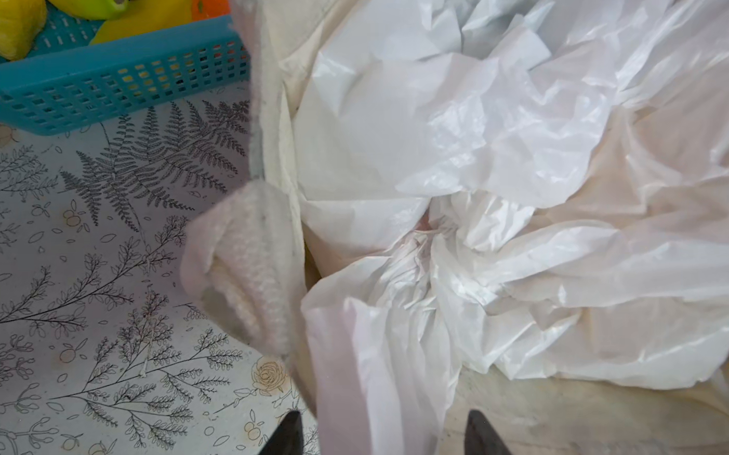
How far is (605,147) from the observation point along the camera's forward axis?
0.150 meters

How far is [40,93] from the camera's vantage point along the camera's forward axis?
234mm

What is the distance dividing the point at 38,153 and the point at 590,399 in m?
0.405

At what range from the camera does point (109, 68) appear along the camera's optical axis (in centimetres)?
21.6

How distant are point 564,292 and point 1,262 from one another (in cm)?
37.0

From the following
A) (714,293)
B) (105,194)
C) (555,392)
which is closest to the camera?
(714,293)

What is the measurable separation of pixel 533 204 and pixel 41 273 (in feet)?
1.103

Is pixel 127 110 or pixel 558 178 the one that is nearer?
pixel 558 178

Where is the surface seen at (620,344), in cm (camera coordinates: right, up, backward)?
(11.0, -4.7, -14.2)

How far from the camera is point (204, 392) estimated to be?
0.273m

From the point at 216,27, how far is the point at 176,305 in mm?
194

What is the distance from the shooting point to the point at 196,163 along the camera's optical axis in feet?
1.037

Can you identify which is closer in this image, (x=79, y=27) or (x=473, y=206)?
(x=473, y=206)

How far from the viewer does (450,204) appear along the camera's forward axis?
146 mm

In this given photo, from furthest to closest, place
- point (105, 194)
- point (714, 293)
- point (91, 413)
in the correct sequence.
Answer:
point (105, 194), point (91, 413), point (714, 293)

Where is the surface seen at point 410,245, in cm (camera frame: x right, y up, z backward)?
(2.0, -0.7, -14.7)

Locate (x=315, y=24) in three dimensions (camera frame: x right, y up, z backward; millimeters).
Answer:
(-15, 59, -110)

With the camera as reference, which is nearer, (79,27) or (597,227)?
(597,227)

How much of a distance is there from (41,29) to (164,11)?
10.5cm

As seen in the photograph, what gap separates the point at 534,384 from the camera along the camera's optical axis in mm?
157

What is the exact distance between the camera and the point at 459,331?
154 mm

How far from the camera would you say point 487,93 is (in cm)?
12.1

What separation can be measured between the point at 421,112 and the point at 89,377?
0.963 feet
